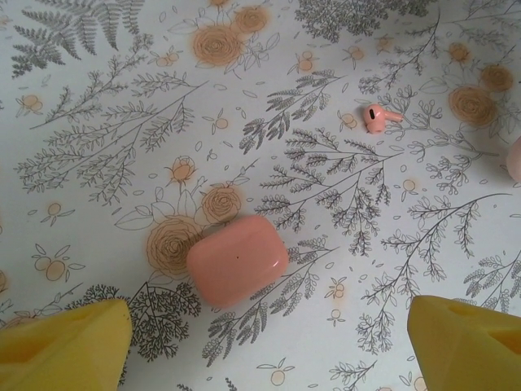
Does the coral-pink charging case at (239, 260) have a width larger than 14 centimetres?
No
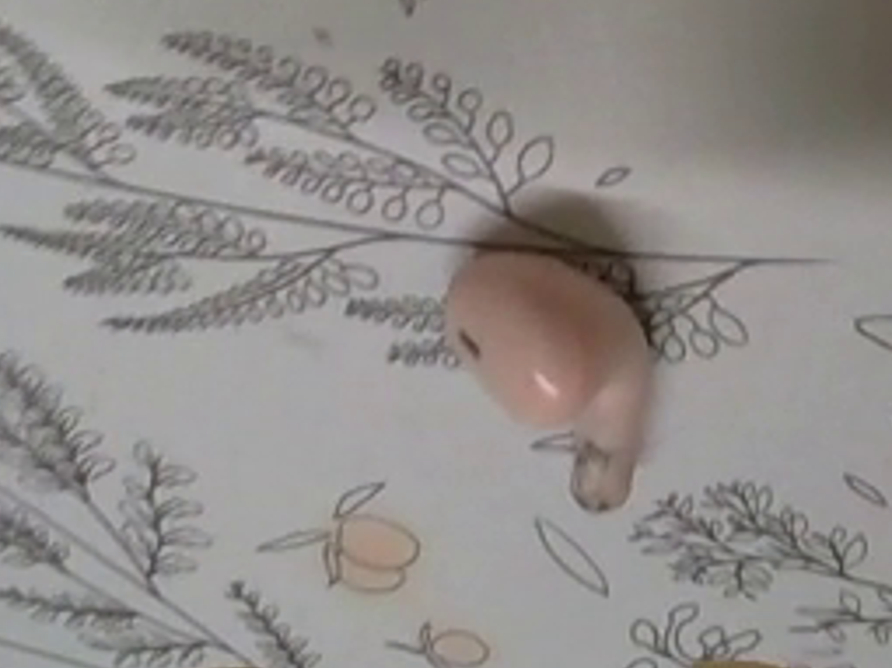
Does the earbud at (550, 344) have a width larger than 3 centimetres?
No
